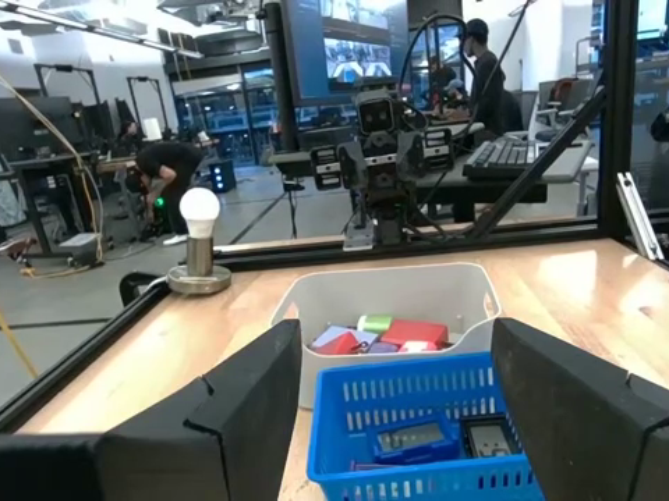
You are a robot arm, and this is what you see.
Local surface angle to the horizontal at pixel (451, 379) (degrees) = 80
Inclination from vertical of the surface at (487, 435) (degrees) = 86
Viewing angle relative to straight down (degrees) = 72
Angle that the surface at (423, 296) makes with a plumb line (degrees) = 9
